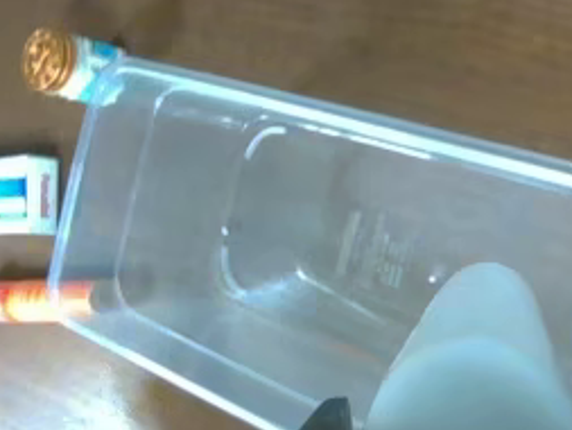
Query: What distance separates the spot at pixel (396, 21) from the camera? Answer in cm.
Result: About 39.3cm.
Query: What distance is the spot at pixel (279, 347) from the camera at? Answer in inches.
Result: About 17.0in.
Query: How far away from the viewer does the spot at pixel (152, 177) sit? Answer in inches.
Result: About 16.6in.
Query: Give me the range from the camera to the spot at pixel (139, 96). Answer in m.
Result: About 0.400m.
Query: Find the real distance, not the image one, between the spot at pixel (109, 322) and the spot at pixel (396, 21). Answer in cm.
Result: About 22.3cm.
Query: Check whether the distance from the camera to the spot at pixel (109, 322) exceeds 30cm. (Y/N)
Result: Y.
